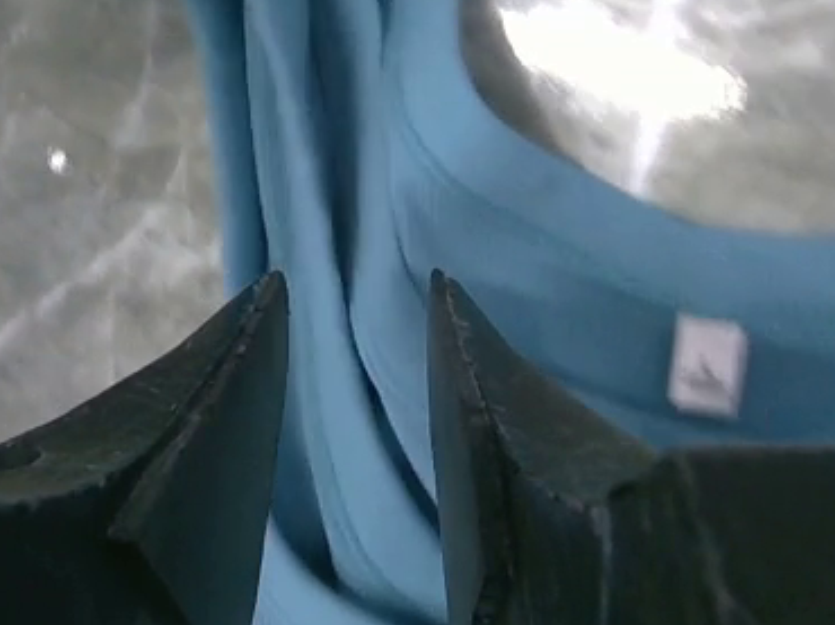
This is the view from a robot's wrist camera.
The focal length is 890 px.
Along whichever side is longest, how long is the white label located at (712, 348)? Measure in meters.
Probably 0.017 meters.
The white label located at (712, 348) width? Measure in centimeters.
1.2 centimeters, roughly.
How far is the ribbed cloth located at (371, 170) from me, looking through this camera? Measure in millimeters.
It's roughly 179 millimeters from the lens.
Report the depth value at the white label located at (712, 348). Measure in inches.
Looks like 6.4 inches.
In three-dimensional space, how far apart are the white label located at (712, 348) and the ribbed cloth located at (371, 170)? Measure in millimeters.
The distance is about 73 millimeters.
